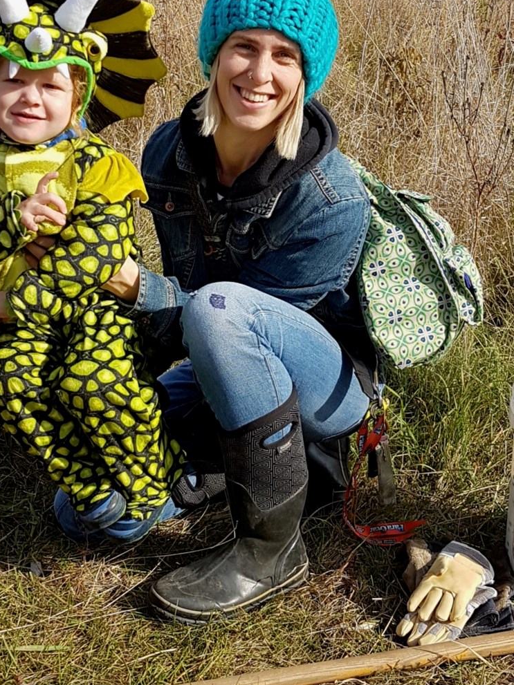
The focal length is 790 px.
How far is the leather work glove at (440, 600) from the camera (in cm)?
193.3
